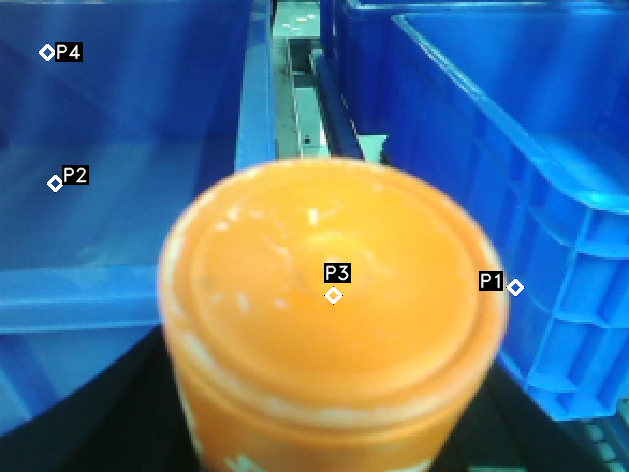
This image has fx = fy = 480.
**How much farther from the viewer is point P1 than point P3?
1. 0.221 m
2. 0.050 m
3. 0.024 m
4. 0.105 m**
1. 0.221 m

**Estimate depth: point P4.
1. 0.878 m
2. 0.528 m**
2. 0.528 m

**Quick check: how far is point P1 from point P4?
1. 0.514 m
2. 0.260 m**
1. 0.514 m

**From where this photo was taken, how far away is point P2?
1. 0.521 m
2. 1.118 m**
1. 0.521 m

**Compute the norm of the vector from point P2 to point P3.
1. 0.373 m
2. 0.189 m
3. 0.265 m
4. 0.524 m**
4. 0.524 m

